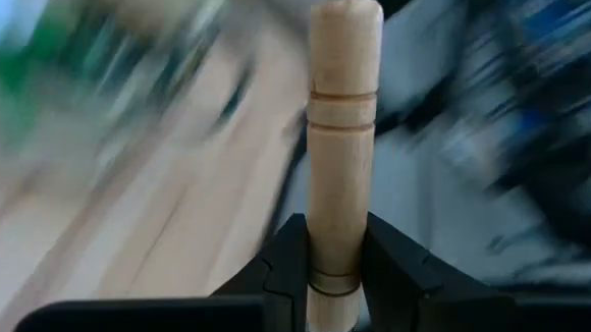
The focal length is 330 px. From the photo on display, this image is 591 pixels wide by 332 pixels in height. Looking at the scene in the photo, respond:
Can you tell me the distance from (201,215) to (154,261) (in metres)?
0.070

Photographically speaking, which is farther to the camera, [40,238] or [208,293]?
[208,293]

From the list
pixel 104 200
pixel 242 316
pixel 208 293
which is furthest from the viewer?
pixel 208 293

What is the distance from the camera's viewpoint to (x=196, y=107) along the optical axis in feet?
1.361

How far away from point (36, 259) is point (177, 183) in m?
0.139

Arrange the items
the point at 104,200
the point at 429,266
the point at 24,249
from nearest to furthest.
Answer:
the point at 429,266
the point at 24,249
the point at 104,200

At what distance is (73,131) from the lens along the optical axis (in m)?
0.284

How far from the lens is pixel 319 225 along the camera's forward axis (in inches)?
3.44

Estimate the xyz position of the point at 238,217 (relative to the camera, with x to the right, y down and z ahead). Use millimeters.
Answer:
(-68, 62, 398)

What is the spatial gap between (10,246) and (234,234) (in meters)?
0.200

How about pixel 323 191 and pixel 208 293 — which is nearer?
pixel 323 191

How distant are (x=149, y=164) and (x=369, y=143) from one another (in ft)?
1.042

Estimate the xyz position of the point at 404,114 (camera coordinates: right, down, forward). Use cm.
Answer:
(24.9, -11.8, 75.4)

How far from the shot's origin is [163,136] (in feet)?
1.221

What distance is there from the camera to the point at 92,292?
27.7 cm

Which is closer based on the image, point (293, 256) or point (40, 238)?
point (293, 256)

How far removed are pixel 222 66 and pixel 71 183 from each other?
0.256 meters

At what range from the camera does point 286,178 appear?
473mm

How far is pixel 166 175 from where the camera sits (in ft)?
1.172

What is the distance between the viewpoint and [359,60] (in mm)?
75

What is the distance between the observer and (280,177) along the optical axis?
0.466 m

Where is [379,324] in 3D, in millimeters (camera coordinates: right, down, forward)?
(20, 38, 78)

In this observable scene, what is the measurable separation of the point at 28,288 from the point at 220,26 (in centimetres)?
40.3
